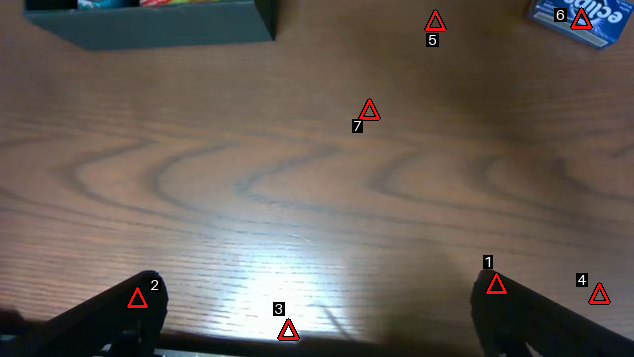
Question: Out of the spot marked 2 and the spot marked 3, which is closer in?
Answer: The spot marked 2, by the look of it.

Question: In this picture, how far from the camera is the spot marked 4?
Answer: Approximately 11.8 inches.

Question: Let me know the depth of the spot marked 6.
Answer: Estimated at 11.2 inches.

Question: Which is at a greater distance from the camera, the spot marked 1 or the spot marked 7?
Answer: the spot marked 7

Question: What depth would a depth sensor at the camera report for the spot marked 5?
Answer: I'd say 12.5 inches.

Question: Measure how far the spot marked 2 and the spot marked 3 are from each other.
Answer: Approximately 10.7 inches.

